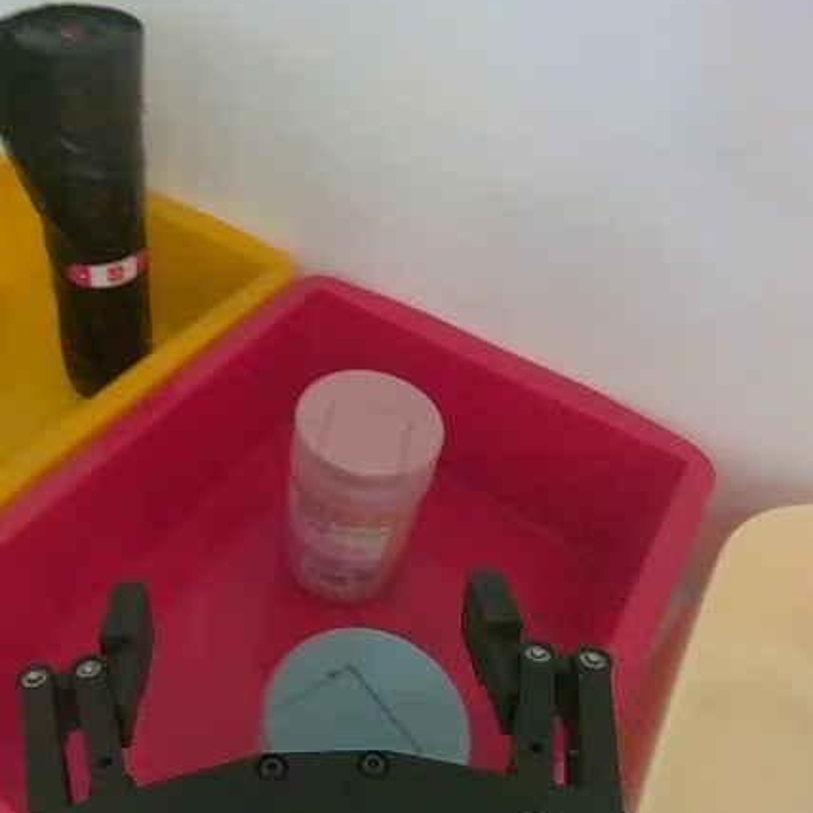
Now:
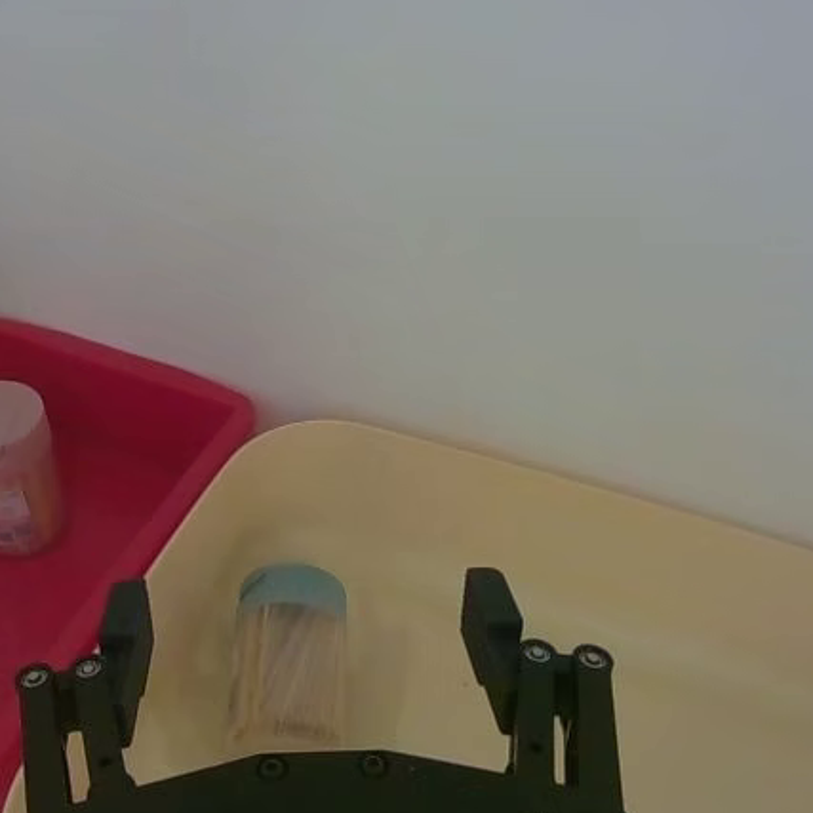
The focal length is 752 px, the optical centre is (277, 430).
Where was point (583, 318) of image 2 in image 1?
out of view
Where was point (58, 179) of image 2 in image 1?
[506, 100]
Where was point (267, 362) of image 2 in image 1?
[742, 406]
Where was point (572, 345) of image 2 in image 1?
out of view
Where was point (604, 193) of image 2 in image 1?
out of view
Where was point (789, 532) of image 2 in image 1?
out of view
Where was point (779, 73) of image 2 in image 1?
out of view
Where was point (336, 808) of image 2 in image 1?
on the gripper
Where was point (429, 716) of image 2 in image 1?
out of view
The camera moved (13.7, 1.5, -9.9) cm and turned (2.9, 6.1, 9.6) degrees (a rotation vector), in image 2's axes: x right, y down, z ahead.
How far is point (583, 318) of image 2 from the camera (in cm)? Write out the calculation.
In image 1: out of view, so can't triangulate
Depth by eye ~ 29.6 cm
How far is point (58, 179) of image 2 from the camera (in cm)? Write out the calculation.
In image 1: (506, 100)
Lens distortion: small
With the camera's turn undone = (506, 100) rotated by (-2.9, -6.1, -9.6) degrees = (365, 126)
Parallax in x = 365 - 58 = 307 px
Pixels from centre = 365 - 277 = 88 px
Depth = (focal length * move right - pixels from centre * move ahead) / parallax = (752 * 13.7 - 88 * (-9.9)) / 307 = (10302.4 - (-871.2)) / 307 = 11173.6 / 307 = 36.4 cm
